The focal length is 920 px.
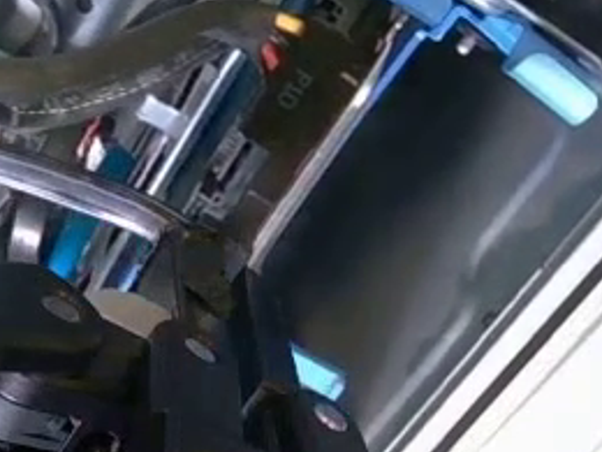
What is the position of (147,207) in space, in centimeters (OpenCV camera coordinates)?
(-2.6, -0.3, 15.6)

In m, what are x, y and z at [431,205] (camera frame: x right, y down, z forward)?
(0.032, -0.005, 0.241)

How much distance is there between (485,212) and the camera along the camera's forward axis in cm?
21.8

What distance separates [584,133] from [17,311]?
133 millimetres

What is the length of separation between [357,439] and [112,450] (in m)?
0.03

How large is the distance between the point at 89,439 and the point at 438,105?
18.4 centimetres

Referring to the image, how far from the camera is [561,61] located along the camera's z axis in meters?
0.16

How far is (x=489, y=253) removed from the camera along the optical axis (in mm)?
205

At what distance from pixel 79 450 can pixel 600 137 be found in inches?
4.91

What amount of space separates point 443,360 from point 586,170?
0.05 metres

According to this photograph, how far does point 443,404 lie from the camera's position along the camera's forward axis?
179 millimetres

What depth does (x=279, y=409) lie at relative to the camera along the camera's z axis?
0.12 metres

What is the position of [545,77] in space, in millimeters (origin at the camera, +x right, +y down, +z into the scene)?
(40, -24, 164)

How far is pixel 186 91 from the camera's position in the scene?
0.18 metres

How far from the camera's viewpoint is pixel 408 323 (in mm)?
216

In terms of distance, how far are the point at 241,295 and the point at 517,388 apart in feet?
0.84

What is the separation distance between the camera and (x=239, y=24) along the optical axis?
15.7cm

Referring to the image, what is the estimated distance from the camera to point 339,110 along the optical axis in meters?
0.17
